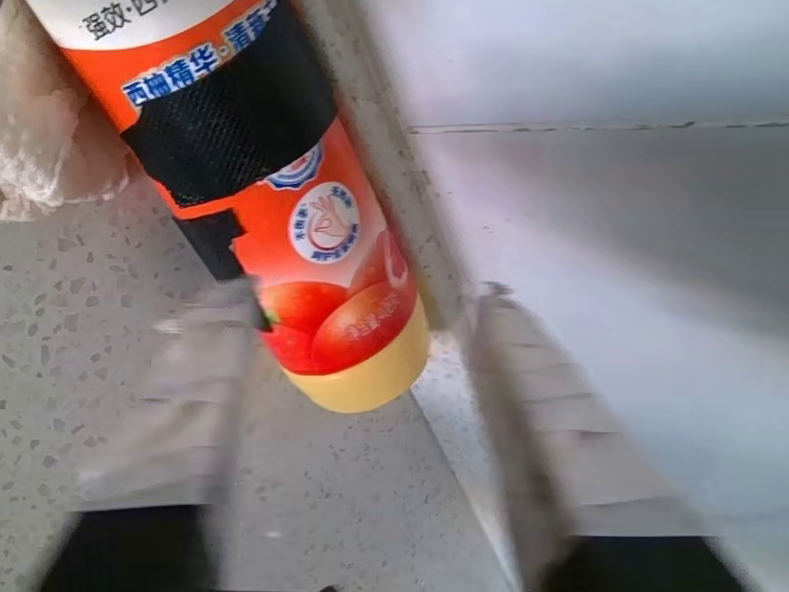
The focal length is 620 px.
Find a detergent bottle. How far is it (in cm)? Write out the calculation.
Pixel: (275, 191)
Edge pixels: (171, 212), (336, 99)
Span in pixels = √((336 − 171)² + (212 − 99)²) = 200 px
Actual span ≈ 5.2 cm
Distance = focal length × actual span / span in pixels = 620 × 5.2 / 200 = 16.1 cm
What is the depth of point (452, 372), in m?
0.263
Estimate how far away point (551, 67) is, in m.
0.148
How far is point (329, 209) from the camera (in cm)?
16.4
